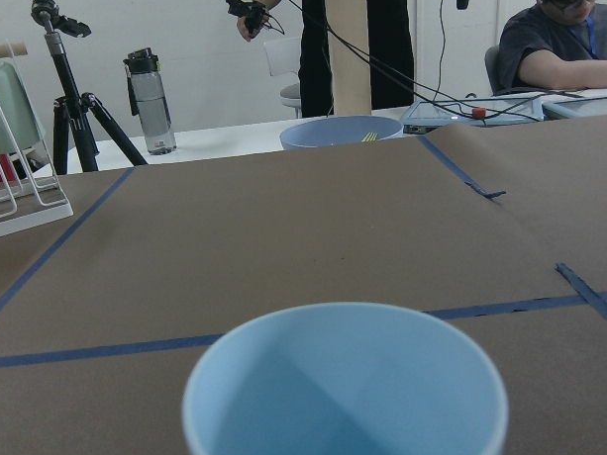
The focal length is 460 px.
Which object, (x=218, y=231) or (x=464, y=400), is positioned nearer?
(x=464, y=400)

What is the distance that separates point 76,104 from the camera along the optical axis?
743 mm

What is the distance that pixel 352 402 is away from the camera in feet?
0.580

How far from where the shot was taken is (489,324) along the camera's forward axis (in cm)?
26.8

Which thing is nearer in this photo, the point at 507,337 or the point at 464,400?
the point at 464,400

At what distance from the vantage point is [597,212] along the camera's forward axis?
1.252 ft

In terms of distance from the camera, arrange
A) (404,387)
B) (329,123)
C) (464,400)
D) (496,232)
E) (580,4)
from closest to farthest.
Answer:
(464,400), (404,387), (496,232), (329,123), (580,4)

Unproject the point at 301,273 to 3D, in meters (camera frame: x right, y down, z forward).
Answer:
(-0.001, 0.034, 0.343)

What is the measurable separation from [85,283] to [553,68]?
4.513 feet

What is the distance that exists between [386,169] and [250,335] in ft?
1.295

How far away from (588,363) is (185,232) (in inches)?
12.92

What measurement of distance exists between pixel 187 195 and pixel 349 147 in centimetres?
22.9

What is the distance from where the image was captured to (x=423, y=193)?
17.91 inches

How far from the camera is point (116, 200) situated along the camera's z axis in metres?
0.530

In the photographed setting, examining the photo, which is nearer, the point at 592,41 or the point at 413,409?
the point at 413,409

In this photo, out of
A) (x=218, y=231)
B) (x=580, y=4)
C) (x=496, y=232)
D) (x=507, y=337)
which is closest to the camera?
(x=507, y=337)

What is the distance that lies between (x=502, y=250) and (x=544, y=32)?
1.378 m

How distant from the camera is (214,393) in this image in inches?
6.01

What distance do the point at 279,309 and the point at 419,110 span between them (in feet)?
2.983

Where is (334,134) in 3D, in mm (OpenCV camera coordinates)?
(54, -166, 816)

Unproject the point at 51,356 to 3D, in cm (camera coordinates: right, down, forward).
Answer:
(-15.6, 8.0, 28.6)

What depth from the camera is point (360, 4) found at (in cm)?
109.4

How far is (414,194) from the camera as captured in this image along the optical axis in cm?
45.5
